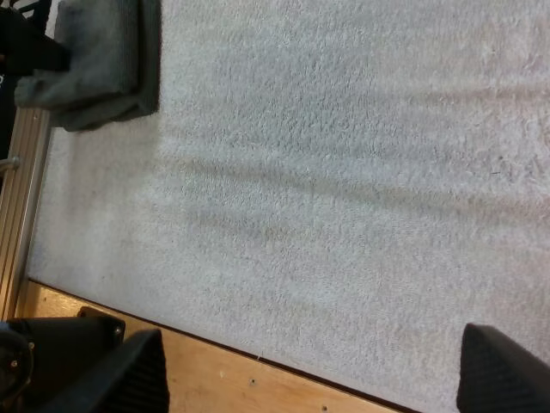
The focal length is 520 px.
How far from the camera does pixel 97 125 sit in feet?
1.96

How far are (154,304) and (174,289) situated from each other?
0.03 metres

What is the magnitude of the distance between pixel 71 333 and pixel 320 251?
237 mm

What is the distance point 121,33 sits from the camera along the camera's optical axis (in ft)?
1.71

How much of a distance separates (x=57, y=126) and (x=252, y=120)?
32.0 cm

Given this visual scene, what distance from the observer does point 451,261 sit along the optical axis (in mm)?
323

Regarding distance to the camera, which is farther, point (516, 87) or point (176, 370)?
point (176, 370)

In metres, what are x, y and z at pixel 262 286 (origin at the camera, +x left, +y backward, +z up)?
(0.015, -0.417, -0.058)

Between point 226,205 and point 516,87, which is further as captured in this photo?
point 226,205

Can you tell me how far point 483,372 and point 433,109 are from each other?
0.883 ft

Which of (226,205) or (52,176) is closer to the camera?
(226,205)

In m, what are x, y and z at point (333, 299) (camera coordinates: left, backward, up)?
(-0.037, -0.374, -0.061)

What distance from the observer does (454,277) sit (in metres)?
0.32

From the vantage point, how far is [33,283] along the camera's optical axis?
64.2 centimetres

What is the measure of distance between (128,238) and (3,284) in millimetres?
244

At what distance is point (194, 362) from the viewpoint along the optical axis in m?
0.45

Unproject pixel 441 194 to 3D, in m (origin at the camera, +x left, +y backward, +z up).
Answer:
(-0.101, -0.332, 0.012)

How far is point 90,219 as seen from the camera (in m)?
0.58

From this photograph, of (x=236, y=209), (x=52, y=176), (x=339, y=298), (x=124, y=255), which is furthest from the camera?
(x=52, y=176)

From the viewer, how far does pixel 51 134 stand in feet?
2.17

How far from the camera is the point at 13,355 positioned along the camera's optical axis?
0.39m

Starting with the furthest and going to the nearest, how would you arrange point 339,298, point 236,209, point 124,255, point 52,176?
1. point 52,176
2. point 124,255
3. point 236,209
4. point 339,298

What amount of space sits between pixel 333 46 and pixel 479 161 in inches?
5.88
